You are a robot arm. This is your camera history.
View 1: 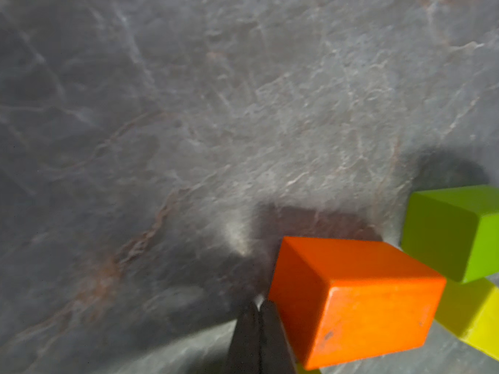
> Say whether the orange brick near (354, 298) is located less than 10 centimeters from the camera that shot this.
yep
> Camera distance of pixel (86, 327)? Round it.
roughly 8 centimeters
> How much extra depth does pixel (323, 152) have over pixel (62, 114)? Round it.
roughly 3 centimeters
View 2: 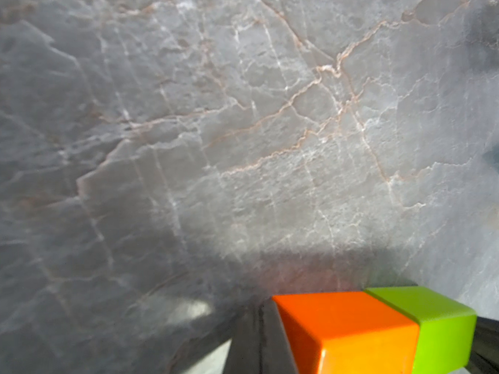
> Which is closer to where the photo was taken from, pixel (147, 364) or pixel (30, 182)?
pixel (30, 182)
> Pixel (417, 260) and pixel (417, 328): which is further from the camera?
pixel (417, 260)
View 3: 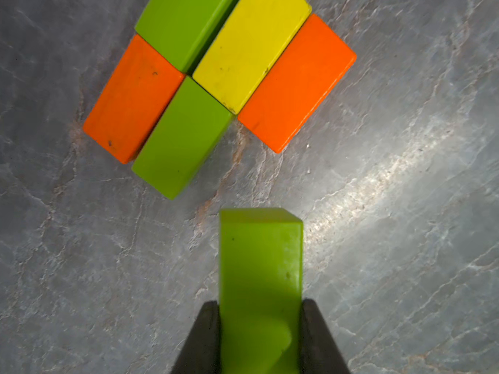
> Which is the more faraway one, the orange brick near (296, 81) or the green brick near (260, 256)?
the orange brick
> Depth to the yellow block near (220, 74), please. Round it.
roughly 12 centimeters
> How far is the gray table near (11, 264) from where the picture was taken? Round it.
roughly 21 centimeters
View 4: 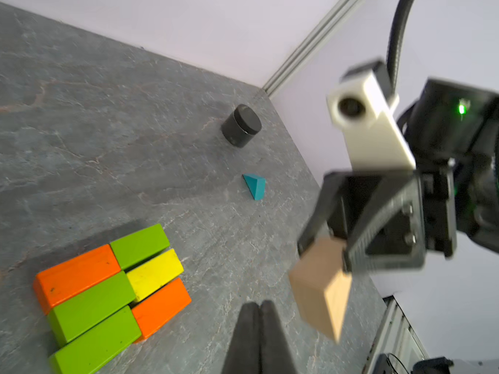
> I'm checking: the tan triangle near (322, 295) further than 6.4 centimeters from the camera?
yep
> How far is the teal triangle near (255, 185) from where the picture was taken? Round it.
roughly 50 centimeters
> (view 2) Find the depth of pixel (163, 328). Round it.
roughly 8 centimeters
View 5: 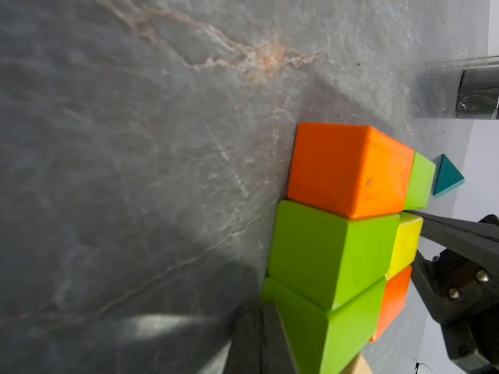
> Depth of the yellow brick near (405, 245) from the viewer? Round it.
roughly 14 centimeters
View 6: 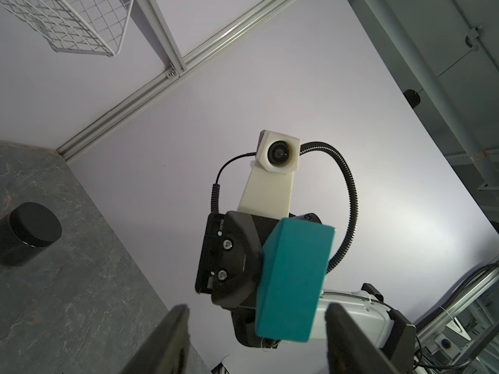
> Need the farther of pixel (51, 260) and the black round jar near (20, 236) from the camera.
pixel (51, 260)
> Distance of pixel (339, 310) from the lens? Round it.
roughly 9 centimeters
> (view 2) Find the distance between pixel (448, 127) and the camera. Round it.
roughly 16 centimeters
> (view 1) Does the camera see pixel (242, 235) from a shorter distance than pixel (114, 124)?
nope
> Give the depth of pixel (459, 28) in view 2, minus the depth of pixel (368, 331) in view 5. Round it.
3 centimeters
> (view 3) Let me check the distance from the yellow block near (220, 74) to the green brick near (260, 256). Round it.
roughly 9 centimeters
